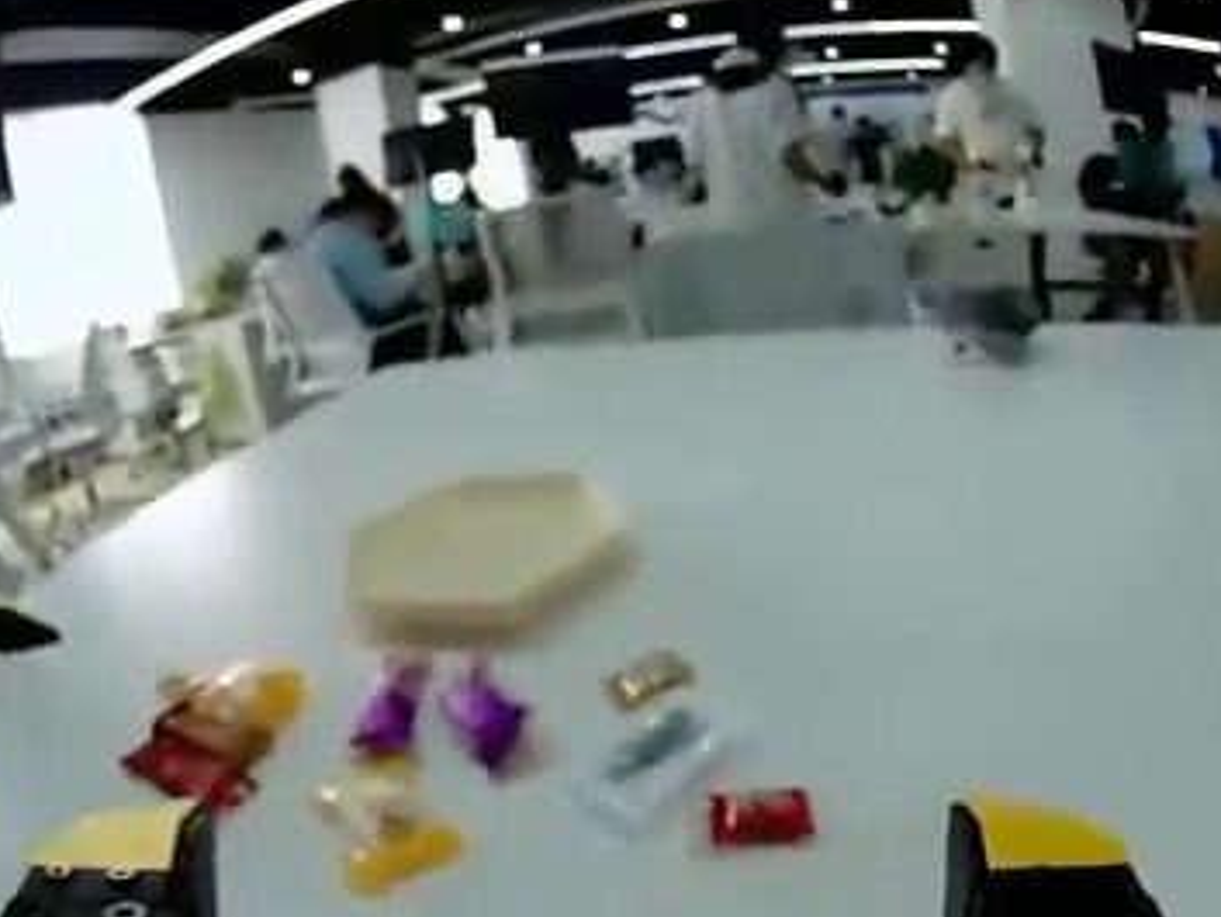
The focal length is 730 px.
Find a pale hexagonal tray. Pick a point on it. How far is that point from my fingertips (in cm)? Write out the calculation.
Where the fingertips would meet: at (646, 771), depth ≈ 12.8 cm
Pale hexagonal tray: at (475, 558), depth ≈ 53.7 cm
Forward = object depth - fingertip depth = 53.7 - 12.8 = 40.9 cm
Right of the fingertips ≈ -9.2 cm
Down from the fingertips ≈ 0.9 cm
Distance = sqrt(forward^2 + right^2 + down^2) = sqrt(40.9^2 + (-9.2)^2 + 0.9^2) = 41.9 cm
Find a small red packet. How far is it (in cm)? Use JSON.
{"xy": [745, 818], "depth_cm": 26.8}
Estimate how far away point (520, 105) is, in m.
2.70
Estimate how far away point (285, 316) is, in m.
2.60
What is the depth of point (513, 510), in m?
0.59
